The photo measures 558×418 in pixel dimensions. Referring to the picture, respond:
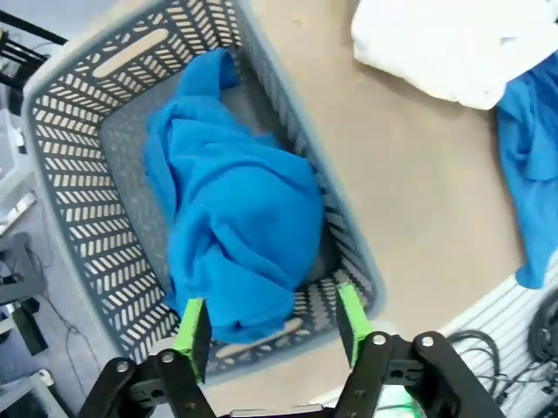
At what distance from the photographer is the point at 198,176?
0.210 metres

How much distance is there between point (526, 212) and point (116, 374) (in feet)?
1.362

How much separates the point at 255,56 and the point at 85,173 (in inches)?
8.17

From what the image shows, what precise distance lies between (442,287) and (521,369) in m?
0.440

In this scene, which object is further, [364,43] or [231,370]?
[364,43]

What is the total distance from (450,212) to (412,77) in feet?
0.515

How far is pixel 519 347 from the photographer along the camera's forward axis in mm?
475

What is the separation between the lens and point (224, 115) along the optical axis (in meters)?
0.265

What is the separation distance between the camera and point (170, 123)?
0.265 m

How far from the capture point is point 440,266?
0.333m

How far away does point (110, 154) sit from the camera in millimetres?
335

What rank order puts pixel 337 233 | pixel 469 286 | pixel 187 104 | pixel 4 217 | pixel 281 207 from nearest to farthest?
1. pixel 281 207
2. pixel 187 104
3. pixel 337 233
4. pixel 469 286
5. pixel 4 217

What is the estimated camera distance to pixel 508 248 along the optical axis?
12.86 inches

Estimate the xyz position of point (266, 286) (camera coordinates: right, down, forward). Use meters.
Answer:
(-0.007, 0.046, 0.190)

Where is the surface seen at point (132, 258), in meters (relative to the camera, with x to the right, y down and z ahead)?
(-0.155, 0.050, 0.310)

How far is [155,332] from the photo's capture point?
287 millimetres

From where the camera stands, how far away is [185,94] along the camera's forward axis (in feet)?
0.888

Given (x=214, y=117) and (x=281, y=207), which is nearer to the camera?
(x=281, y=207)

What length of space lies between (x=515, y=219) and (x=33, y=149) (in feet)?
1.758

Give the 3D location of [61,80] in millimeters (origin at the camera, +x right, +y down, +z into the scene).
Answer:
(-199, -120, 223)

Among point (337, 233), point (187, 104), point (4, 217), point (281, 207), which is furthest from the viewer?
point (4, 217)

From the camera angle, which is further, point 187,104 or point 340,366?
point 340,366

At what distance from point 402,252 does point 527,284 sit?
0.694 feet
